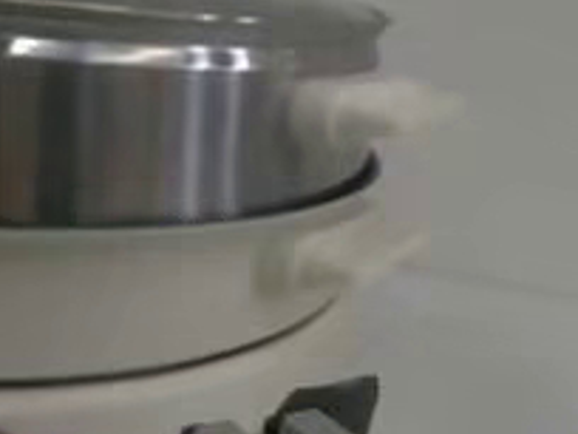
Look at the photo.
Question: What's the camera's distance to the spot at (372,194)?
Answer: Approx. 41.6 centimeters.

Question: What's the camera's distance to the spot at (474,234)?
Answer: Approx. 73.2 centimeters.

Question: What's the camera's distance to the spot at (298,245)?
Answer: Approx. 37.2 centimeters.

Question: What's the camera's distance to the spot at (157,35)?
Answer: Approx. 33.6 centimeters.

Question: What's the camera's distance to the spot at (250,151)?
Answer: Approx. 36.0 centimeters.

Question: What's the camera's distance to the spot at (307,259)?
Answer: Approx. 36.6 centimeters.

